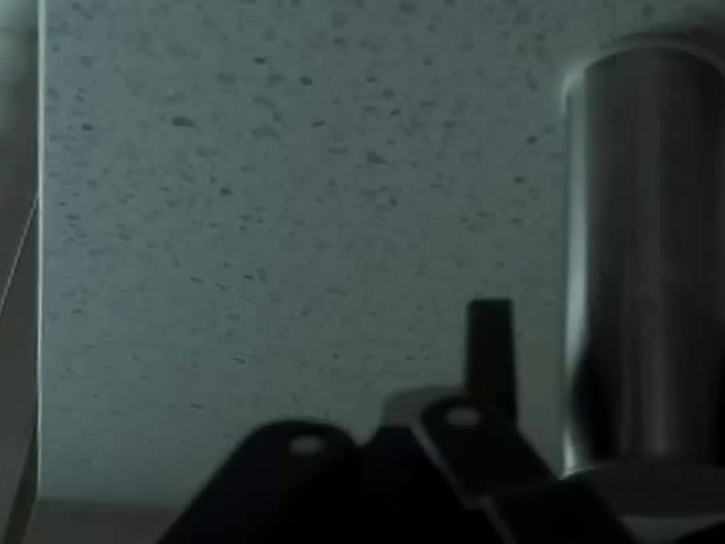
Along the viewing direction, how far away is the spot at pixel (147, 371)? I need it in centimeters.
35.6
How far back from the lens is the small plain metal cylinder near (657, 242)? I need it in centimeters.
16.0
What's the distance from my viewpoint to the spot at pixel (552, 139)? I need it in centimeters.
20.9
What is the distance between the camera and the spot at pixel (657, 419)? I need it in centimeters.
14.5
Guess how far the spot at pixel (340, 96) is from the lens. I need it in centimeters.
20.5
